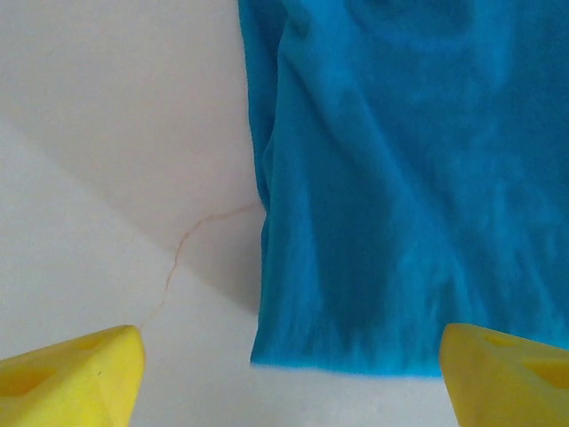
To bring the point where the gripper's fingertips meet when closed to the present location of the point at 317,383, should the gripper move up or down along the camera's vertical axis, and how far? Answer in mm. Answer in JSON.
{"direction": "down", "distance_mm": 43}

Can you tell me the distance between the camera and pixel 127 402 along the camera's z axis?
8.7 cm

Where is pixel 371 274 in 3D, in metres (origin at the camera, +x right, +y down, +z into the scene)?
(0.031, 0.022, 0.125)

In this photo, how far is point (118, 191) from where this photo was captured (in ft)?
0.503

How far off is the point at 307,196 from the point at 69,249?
0.361ft

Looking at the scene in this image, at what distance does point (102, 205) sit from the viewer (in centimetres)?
15.4

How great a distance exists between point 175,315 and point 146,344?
0.019 m

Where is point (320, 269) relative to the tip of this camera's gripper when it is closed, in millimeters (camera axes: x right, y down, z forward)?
(11, -14, 35)

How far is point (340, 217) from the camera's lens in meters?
0.129

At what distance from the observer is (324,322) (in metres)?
0.126

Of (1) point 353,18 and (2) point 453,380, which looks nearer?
(2) point 453,380

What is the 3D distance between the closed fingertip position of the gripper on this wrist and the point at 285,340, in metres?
0.033

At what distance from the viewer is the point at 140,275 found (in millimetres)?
155

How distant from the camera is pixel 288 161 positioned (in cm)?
12.8

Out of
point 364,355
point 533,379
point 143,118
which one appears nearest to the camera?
point 533,379

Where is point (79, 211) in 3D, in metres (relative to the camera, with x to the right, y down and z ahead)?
(-0.091, -0.001, 0.154)

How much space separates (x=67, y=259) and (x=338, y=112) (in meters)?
0.133

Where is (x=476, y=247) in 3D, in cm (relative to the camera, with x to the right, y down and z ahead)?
(7.3, 1.3, 13.3)

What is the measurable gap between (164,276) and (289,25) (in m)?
0.115

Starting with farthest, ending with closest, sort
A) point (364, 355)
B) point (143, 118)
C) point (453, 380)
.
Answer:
point (143, 118), point (364, 355), point (453, 380)

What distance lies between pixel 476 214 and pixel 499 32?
0.226 feet

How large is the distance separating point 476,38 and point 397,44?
0.029m

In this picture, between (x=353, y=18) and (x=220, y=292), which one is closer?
(x=353, y=18)

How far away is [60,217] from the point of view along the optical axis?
0.505ft

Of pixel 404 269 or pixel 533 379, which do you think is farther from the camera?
pixel 404 269

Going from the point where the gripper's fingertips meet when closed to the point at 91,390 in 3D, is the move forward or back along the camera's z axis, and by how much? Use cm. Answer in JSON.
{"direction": "back", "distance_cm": 2.2}

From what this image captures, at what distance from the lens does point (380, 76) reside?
0.135 meters
